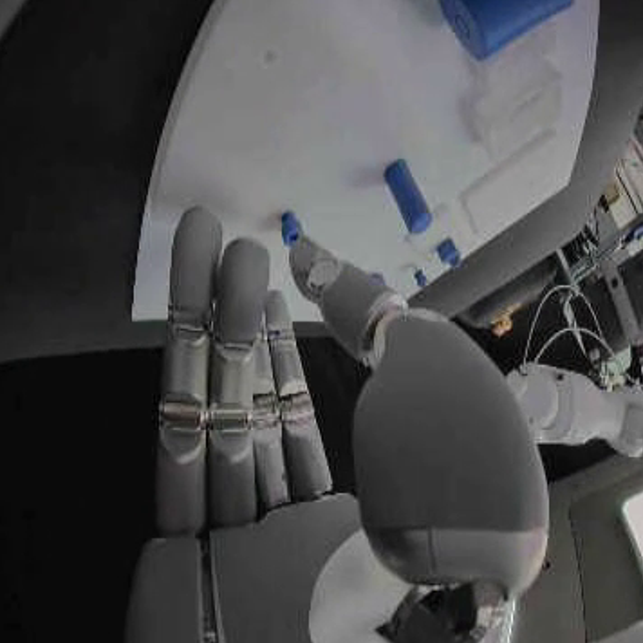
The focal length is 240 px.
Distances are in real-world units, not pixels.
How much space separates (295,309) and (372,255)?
0.101 meters

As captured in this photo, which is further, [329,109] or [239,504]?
[329,109]

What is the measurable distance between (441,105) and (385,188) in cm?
6.3

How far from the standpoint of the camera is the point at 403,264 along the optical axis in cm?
28.4

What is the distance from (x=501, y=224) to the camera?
0.271 meters

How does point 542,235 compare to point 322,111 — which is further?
point 542,235

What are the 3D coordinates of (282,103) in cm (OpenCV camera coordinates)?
(-1.8, -7.9, 9.4)

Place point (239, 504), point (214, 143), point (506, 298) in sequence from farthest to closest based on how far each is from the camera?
point (506, 298) > point (214, 143) > point (239, 504)

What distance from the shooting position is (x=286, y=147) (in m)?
0.115

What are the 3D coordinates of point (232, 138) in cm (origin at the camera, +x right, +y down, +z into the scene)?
(-4.1, -6.9, 9.8)

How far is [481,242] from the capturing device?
1.007 feet

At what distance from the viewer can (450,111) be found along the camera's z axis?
0.122m

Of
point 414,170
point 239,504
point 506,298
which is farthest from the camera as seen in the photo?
point 506,298

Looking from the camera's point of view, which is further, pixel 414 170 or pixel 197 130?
pixel 414 170

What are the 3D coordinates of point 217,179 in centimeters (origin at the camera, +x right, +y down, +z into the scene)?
(-5.3, -6.0, 11.3)

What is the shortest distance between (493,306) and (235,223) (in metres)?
1.532

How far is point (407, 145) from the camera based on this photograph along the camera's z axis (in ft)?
0.461

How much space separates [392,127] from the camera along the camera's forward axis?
0.127 metres

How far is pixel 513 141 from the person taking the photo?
0.149m

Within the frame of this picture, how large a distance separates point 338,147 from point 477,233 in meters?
0.242

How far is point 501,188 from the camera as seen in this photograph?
7.74 inches

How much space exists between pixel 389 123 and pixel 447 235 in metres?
0.162

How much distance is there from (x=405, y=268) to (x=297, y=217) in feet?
0.587
